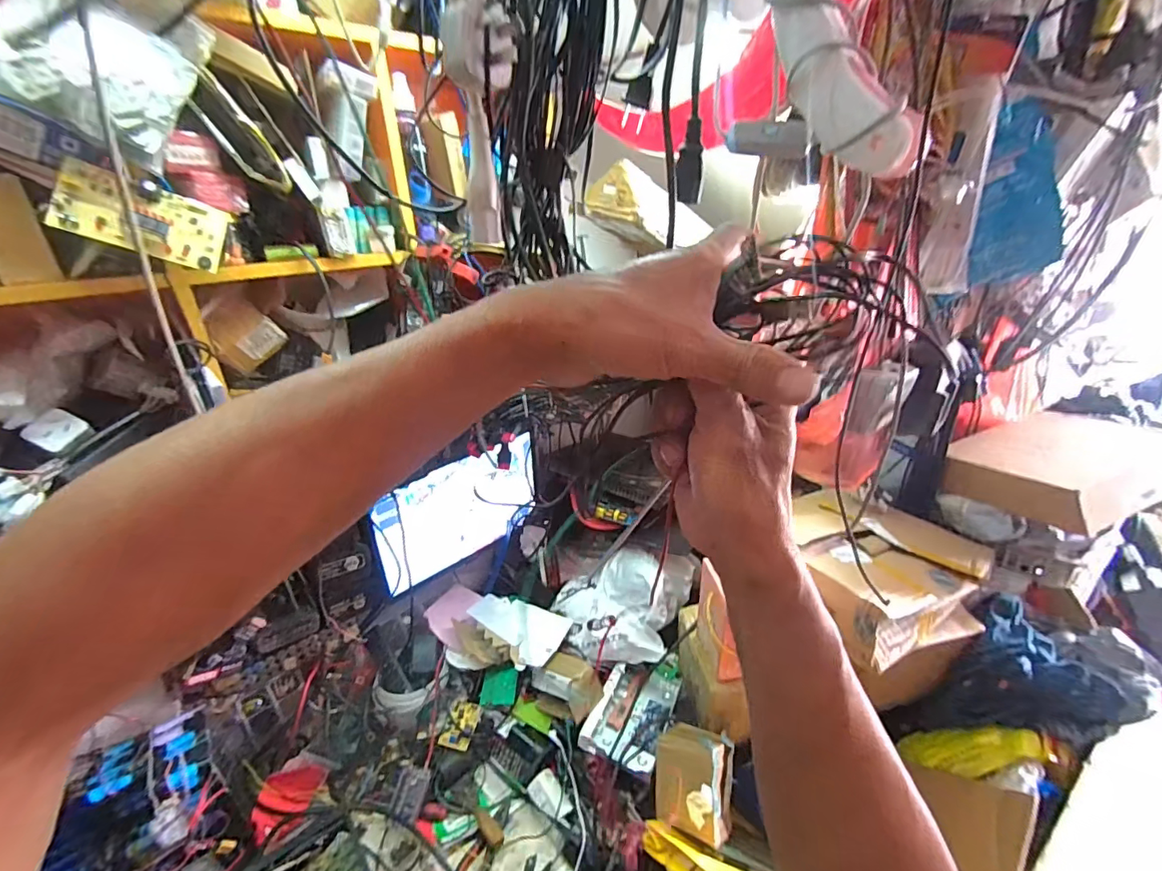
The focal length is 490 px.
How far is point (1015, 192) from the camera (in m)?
0.64
